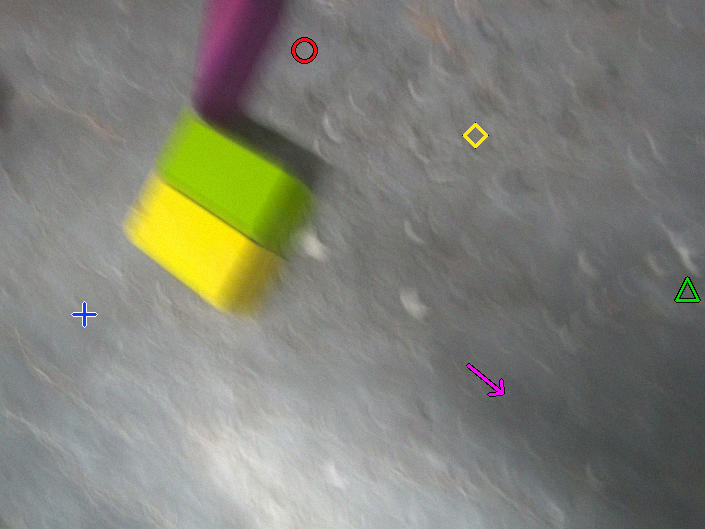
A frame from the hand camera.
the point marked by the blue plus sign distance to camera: 0.273m
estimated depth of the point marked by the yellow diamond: 0.230m
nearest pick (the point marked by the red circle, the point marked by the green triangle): The point marked by the green triangle
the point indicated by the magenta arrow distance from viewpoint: 0.209m
